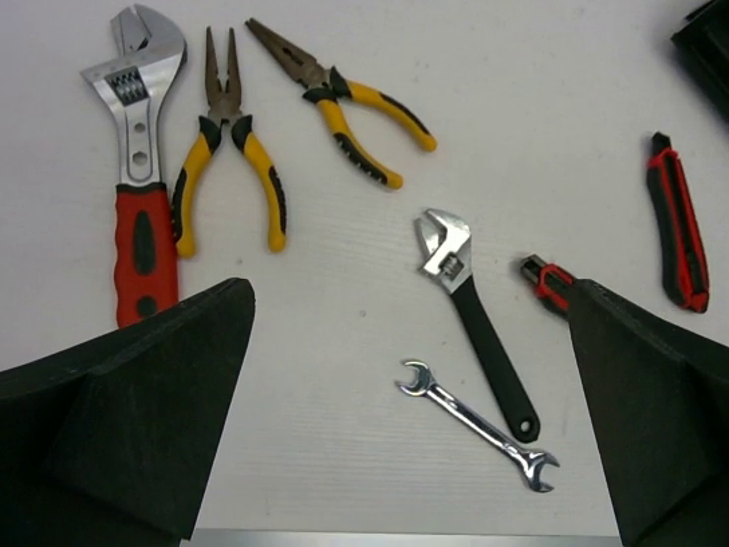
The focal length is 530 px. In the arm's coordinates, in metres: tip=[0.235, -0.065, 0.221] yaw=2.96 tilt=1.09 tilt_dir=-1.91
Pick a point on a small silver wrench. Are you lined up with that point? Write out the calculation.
Small silver wrench: pixel (477, 424)
Spot straight below the gripper: (326, 311)
Offset right in the picture ≈ 0.112 m
Offset up in the picture ≈ -0.082 m
Picture right, in the arm's axes = (cos(yaw), sin(yaw)) = (cos(2.96), sin(2.96)) = (-0.984, 0.181)
Picture up, in the arm's axes = (-sin(yaw), cos(yaw)) = (-0.181, -0.984)
Move = offset right × picture right + offset up × picture up = 0.112 × (-0.984, 0.181) + (-0.082) × (-0.181, -0.984) = (-0.095, 0.101) m
New position = tip + move = (0.235, -0.065) + (-0.095, 0.101) = (0.140, 0.036) m
Length of the move = √((-0.095)² + 0.101²) = 0.139 m
Lined up (within 0.02 m)? 0.139 ≥ 0.02, so no
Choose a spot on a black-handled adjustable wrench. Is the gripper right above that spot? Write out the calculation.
Black-handled adjustable wrench: pixel (473, 326)
Spot straight below the gripper: (326, 311)
Offset right in the picture ≈ 0.108 m
Offset up in the picture ≈ -0.011 m
Picture right, in the arm's axes = (cos(yaw), sin(yaw)) = (cos(2.96), sin(2.96)) = (-0.984, 0.181)
Picture up, in the arm's axes = (-sin(yaw), cos(yaw)) = (-0.181, -0.984)
Move = offset right × picture right + offset up × picture up = 0.108 × (-0.984, 0.181) + (-0.011) × (-0.181, -0.984) = (-0.104, 0.030) m
New position = tip + move = (0.235, -0.065) + (-0.104, 0.030) = (0.131, -0.035) m
Length of the move = √((-0.104)² + 0.030²) = 0.108 m
Lined up (within 0.02 m)? 0.108 ≥ 0.02, so no
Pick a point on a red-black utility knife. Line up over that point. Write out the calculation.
Red-black utility knife: pixel (677, 225)
Spot straight below the gripper: (326, 311)
Offset right in the picture ≈ 0.292 m
Offset up in the picture ≈ 0.073 m
Picture right, in the arm's axes = (cos(yaw), sin(yaw)) = (cos(2.96), sin(2.96)) = (-0.984, 0.181)
Picture up, in the arm's axes = (-sin(yaw), cos(yaw)) = (-0.181, -0.984)
Move = offset right × picture right + offset up × picture up = 0.292 × (-0.984, 0.181) + 0.073 × (-0.181, -0.984) = (-0.301, -0.019) m
New position = tip + move = (0.235, -0.065) + (-0.301, -0.019) = (-0.066, -0.084) m
Length of the move = √((-0.301)² + (-0.019)²) = 0.302 m
Lined up before moving (within 0.02 m)? 0.302 ≥ 0.02, so no
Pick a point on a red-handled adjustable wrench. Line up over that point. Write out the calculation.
Red-handled adjustable wrench: pixel (138, 172)
Spot straight below the gripper: (326, 311)
Offset right in the picture ≈ -0.124 m
Offset up in the picture ≈ 0.087 m
Picture right, in the arm's axes = (cos(yaw), sin(yaw)) = (cos(2.96), sin(2.96)) = (-0.984, 0.181)
Picture up, in the arm's axes = (-sin(yaw), cos(yaw)) = (-0.181, -0.984)
Move = offset right × picture right + offset up × picture up = -0.124 × (-0.984, 0.181) + 0.087 × (-0.181, -0.984) = (0.106, -0.108) m
New position = tip + move = (0.235, -0.065) + (0.106, -0.108) = (0.341, -0.173) m
Length of the move = √(0.106² + (-0.108)²) = 0.151 m
Lined up before moving (within 0.02 m)? 0.151 ≥ 0.02, so no
